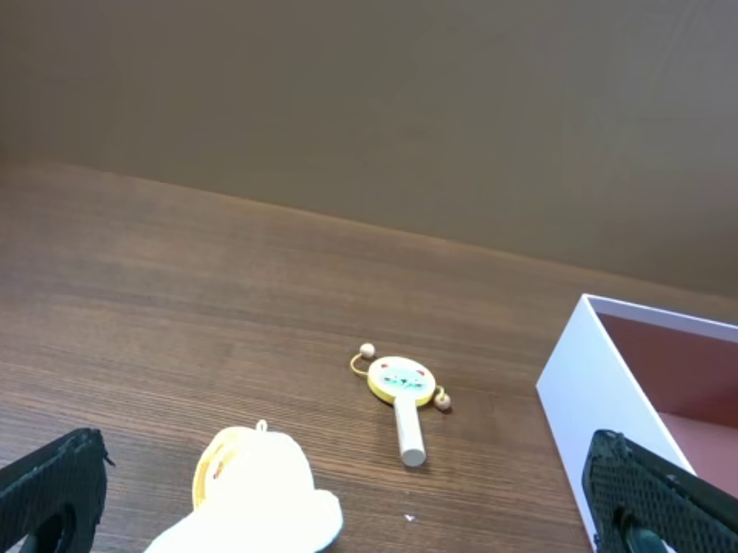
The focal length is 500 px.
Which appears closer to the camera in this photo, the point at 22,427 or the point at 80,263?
the point at 22,427

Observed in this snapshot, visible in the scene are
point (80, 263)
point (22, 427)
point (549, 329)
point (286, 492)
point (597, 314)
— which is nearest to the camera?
point (286, 492)

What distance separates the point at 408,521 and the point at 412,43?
0.454 meters

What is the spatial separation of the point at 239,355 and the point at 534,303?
319 mm

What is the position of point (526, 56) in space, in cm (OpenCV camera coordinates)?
(16.4, -23.0, 52.6)

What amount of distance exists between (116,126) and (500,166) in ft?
1.489

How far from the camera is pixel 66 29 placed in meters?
0.526

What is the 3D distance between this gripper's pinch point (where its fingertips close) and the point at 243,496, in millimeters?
134

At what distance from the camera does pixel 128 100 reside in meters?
0.561

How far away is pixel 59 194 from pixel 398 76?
0.389 m

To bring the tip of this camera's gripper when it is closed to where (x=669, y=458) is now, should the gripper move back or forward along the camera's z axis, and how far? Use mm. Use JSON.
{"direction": "forward", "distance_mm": 147}

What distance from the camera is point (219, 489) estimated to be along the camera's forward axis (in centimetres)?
21.6

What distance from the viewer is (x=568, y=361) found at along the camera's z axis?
36.6 cm

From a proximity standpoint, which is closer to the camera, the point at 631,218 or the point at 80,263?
the point at 80,263

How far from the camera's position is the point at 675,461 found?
0.776 ft

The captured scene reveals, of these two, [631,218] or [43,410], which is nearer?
[43,410]

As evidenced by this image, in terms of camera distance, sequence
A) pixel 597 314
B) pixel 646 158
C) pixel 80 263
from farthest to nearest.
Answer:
pixel 646 158
pixel 80 263
pixel 597 314

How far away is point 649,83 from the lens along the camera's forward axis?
21.07 inches

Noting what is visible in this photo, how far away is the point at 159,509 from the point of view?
25.0cm

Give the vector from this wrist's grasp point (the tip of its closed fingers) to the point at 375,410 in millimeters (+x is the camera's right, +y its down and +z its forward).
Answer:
(9, 59, 251)

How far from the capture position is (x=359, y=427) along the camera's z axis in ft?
1.078

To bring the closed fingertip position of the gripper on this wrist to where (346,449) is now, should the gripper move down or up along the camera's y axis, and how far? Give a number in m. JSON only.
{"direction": "down", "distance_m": 0.074}

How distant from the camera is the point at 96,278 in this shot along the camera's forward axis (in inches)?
16.08

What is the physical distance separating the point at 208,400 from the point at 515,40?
18.03 inches

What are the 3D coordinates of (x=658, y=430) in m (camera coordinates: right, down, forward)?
(0.146, 0.078, 0.255)

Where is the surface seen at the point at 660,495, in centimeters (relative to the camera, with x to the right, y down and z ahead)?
(4.3, 3.2, 7.4)

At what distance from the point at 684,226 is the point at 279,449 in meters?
0.584
